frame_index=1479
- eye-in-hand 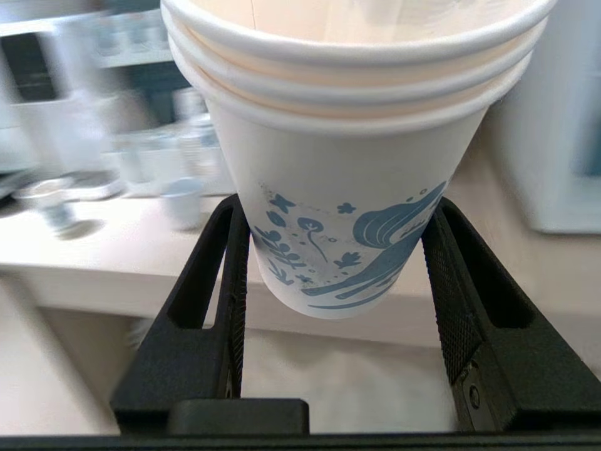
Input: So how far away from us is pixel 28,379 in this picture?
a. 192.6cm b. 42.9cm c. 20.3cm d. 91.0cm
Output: d.
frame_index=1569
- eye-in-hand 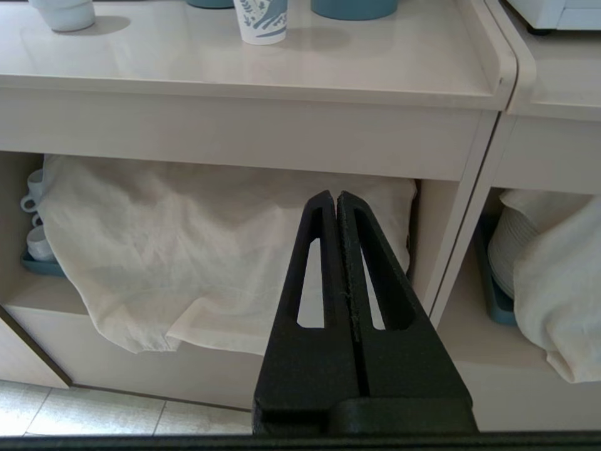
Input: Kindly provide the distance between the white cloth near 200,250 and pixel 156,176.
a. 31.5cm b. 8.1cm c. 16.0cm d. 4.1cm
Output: c.
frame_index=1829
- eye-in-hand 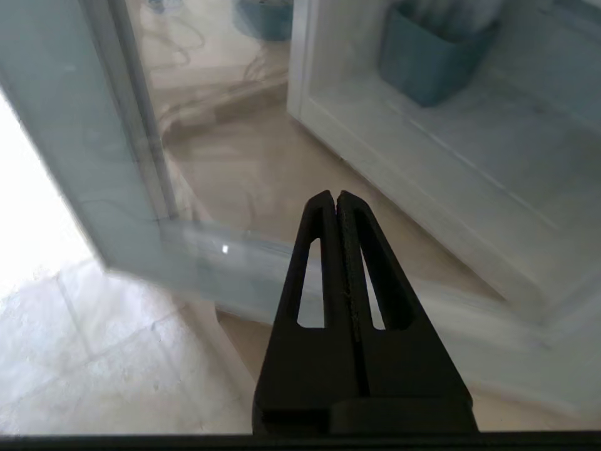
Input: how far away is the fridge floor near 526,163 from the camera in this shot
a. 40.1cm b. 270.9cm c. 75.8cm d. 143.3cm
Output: a.
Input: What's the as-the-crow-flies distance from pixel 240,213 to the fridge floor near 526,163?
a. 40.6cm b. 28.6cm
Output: b.
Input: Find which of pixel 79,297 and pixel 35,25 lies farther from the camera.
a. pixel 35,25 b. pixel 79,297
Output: b.
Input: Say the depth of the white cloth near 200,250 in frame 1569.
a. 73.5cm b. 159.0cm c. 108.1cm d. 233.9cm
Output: a.
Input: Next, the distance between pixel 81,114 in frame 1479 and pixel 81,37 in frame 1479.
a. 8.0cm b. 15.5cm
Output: b.
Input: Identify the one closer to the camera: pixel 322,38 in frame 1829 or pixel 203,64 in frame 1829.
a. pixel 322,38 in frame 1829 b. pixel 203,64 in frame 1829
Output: a.
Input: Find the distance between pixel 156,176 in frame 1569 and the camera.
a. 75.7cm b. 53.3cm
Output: a.
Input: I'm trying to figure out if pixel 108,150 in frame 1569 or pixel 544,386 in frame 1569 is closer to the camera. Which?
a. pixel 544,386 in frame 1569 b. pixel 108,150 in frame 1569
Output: b.
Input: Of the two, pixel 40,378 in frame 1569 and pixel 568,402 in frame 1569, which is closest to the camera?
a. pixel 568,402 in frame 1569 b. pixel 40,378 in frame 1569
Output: a.
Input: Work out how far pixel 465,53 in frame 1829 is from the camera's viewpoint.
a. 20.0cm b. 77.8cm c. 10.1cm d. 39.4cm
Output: d.
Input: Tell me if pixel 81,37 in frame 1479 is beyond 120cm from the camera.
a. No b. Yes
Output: a.
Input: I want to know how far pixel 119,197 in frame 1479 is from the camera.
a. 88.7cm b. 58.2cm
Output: a.
